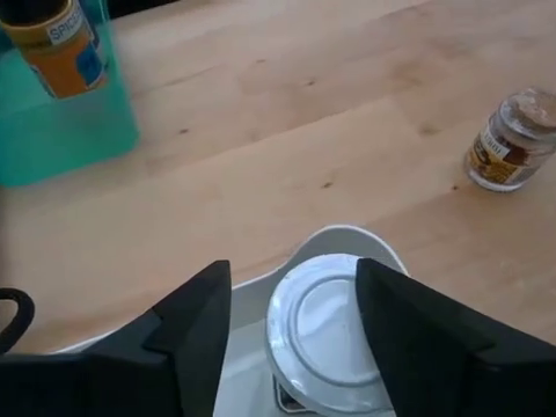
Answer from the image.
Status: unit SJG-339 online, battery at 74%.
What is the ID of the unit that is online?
The unit's ID is SJG-339.
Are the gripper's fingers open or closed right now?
They are open.
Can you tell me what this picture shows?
Black gripper fingers are around a round white lid in a pale container on a light wooden surface, with a small spice jar to the right and a teal bin holding another container at the upper left.
What is the depth value of the white-lidded jar at (329,330), in cm? Leave out the unit.
10.8
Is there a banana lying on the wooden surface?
No, there isn't.
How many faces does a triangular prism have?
A triangular prism has five faces.
